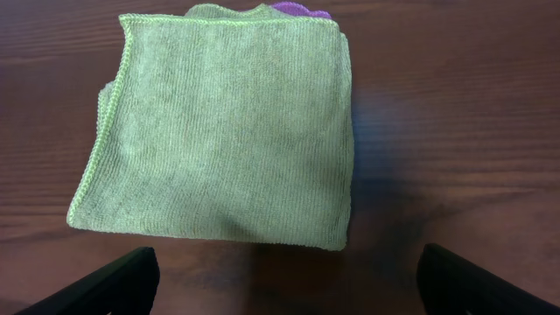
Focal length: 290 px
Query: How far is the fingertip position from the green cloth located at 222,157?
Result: 7.7 cm in a straight line.
